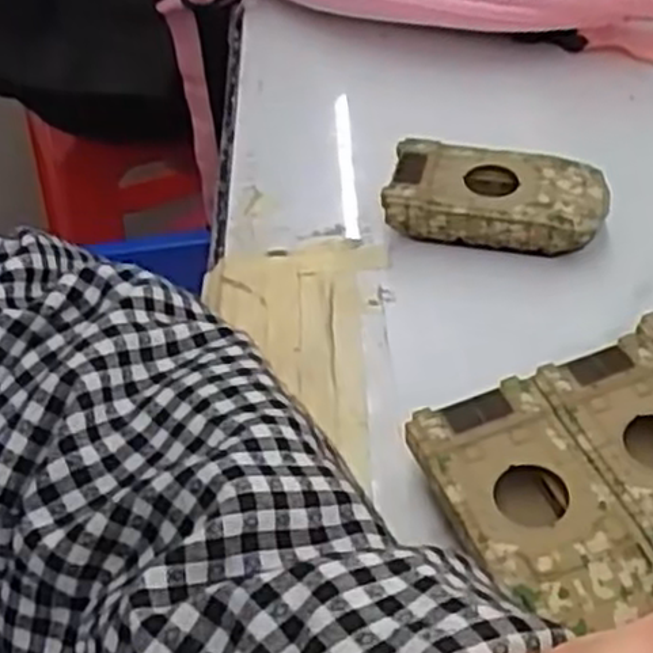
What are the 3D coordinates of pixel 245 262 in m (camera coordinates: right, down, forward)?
(-0.036, -0.029, 0.429)

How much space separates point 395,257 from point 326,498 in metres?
0.192

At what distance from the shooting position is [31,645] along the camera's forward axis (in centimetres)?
27.3

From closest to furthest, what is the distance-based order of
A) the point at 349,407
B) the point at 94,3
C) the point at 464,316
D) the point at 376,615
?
the point at 376,615 < the point at 349,407 < the point at 464,316 < the point at 94,3

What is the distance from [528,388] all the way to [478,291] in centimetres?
9.1

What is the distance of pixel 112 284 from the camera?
1.070 ft

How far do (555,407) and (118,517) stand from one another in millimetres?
157

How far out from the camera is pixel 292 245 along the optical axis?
1.434 feet

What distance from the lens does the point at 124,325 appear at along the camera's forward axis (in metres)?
0.304

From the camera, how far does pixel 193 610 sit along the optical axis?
0.703 ft

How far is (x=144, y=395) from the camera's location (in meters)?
0.297

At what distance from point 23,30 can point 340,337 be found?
638 millimetres

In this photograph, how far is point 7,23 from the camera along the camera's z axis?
89.4 cm

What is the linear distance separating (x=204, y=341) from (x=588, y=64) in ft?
1.057

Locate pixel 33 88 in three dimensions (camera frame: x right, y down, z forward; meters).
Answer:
(-0.286, -0.233, 0.947)

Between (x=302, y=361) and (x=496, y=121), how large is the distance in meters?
0.223

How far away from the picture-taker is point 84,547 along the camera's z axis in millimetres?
260

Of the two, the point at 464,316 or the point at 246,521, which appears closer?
the point at 246,521

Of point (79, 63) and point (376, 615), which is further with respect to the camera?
point (79, 63)

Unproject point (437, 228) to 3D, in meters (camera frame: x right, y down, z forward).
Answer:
(0.049, -0.043, 0.418)

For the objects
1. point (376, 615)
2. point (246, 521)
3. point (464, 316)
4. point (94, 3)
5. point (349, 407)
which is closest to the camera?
point (376, 615)

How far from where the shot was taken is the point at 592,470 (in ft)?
1.030
